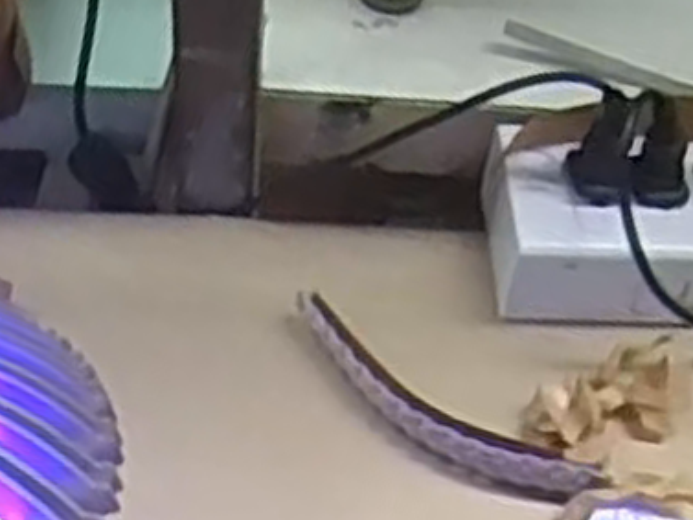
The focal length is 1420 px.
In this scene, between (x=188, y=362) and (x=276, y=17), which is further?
(x=276, y=17)

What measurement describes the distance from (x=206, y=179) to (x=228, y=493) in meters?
0.129

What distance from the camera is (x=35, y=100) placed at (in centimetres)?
53.8

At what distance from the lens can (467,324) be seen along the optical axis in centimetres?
52.4

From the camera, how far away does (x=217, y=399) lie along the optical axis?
0.488m

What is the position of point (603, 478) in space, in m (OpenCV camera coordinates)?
(0.085, 0.072, 0.470)

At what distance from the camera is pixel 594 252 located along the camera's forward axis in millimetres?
508

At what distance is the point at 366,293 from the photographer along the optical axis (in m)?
0.531

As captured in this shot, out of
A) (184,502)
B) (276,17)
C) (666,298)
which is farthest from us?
(276,17)

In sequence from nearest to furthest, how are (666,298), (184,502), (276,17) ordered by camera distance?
(184,502)
(666,298)
(276,17)

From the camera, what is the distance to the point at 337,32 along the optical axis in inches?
22.40

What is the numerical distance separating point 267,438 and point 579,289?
4.95 inches

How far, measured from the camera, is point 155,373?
487mm

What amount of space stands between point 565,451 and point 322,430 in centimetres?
8.3

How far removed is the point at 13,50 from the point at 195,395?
140mm

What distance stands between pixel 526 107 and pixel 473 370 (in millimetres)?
95

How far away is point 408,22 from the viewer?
0.575 m

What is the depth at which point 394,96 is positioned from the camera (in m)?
0.551

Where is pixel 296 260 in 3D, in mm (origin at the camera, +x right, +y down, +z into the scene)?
(-19, 0, 539)

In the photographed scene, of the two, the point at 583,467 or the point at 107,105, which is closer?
the point at 583,467

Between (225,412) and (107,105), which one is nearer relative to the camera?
(225,412)

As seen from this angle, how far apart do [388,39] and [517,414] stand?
16.5cm

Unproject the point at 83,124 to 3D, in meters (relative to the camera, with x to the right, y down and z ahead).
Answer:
(-0.100, -0.052, 0.538)
